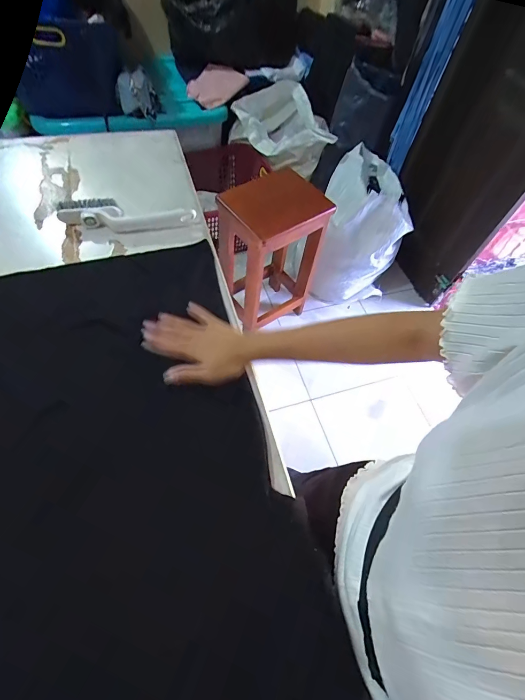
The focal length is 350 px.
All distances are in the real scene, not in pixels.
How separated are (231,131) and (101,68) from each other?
1.977 ft

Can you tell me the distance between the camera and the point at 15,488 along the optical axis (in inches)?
19.55

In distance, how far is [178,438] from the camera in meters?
0.585

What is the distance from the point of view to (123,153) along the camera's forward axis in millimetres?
722

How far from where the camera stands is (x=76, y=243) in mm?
569

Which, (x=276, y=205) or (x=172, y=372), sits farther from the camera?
(x=276, y=205)

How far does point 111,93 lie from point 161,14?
26.99 inches

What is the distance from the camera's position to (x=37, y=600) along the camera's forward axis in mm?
438

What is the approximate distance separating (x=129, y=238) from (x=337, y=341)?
0.404 metres

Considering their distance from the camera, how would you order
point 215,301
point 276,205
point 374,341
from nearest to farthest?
point 374,341
point 215,301
point 276,205

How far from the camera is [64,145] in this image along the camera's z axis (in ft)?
2.333

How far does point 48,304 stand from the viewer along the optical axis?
1.780 ft

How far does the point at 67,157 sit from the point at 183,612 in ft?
2.686

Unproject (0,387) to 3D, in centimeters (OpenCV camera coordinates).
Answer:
(-39.7, 5.7, 52.8)

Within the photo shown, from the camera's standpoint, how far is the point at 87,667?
41.1 centimetres

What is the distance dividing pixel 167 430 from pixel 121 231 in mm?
343

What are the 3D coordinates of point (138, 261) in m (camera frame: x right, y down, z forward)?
(-0.192, -0.137, 0.539)

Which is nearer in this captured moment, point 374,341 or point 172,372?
point 374,341

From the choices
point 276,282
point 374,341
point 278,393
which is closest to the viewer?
point 374,341

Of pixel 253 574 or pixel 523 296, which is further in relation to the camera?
pixel 253 574

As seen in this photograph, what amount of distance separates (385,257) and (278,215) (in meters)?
0.485

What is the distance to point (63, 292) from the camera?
0.544m

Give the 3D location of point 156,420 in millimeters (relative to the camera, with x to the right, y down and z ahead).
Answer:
(-178, 118, 582)
